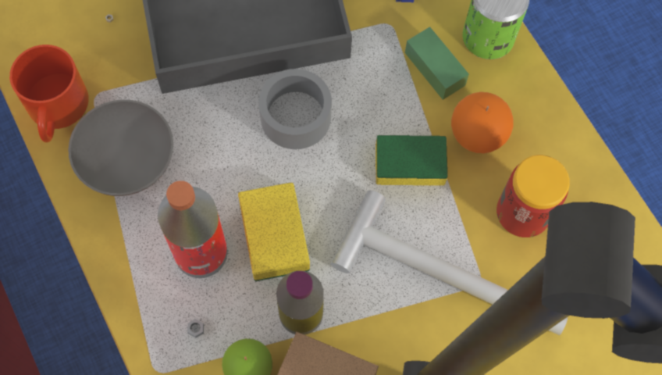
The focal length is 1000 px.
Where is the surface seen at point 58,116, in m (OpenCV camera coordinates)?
(-0.360, -0.094, 1.317)

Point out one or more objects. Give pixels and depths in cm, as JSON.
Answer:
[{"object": "block", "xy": [436, 62], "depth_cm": 135.7}, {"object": "sponge", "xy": [273, 231], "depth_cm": 126.4}]

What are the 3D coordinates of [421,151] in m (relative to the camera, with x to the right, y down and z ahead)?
(0.119, -0.047, 1.312)

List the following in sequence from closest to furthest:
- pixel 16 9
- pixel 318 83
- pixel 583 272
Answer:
pixel 583 272 → pixel 318 83 → pixel 16 9

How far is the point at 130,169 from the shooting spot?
4.349 ft

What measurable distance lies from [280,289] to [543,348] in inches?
13.66

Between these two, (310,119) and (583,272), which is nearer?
(583,272)

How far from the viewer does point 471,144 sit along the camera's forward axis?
51.22 inches

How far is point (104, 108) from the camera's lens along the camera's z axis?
1328 millimetres

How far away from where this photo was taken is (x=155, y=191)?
1.32 meters

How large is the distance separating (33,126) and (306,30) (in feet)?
1.30

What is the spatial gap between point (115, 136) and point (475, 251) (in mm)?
502

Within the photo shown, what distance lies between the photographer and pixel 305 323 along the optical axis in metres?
1.19

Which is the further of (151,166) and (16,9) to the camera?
(16,9)

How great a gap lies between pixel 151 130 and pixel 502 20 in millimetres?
486

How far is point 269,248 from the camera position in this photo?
4.121 feet

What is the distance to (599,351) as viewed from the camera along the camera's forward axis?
1251mm

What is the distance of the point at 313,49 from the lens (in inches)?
53.11
